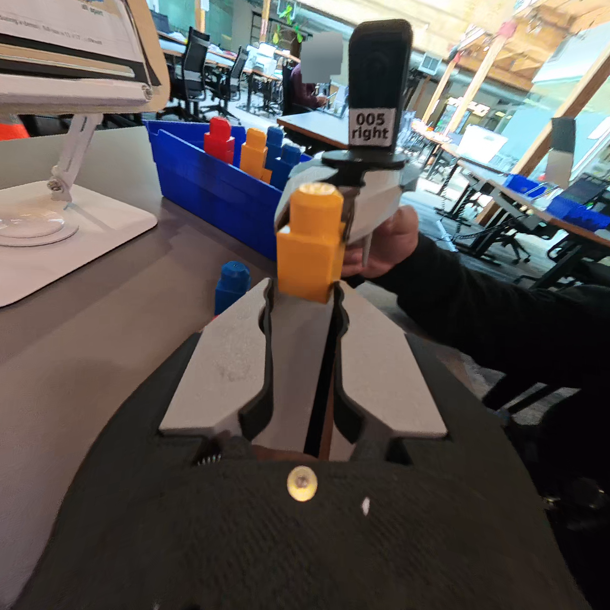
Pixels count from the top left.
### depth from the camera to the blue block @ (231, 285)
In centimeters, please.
around 24.6 centimeters

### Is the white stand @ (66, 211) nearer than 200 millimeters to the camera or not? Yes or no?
no

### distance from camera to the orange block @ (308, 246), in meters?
around 0.125 meters

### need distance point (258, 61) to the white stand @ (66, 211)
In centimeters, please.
around 636.9 centimeters

